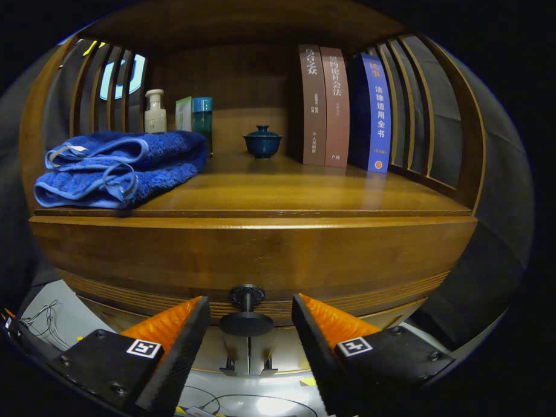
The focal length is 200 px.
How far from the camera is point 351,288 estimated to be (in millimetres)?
136

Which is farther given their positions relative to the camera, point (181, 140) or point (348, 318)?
point (181, 140)

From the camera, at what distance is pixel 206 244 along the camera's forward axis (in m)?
0.111

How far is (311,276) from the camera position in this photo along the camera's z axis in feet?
0.418

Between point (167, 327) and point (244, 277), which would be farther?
point (244, 277)

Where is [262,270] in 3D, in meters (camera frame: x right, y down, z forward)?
(-0.009, 0.045, 0.122)

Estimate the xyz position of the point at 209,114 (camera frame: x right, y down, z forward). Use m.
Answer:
(-0.117, -0.199, 0.308)

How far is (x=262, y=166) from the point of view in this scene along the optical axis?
280mm

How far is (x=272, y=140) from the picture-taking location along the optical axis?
0.324 meters

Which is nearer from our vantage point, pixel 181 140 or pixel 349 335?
pixel 349 335

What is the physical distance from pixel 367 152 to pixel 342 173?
8.5 centimetres

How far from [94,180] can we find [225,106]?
380 mm

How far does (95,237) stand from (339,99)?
357 millimetres

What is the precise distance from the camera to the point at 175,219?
0.114 metres

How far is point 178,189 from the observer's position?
0.535 feet

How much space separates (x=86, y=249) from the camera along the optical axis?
0.100 metres

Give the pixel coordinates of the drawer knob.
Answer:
(246, 309)

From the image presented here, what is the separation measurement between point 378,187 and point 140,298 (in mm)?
266
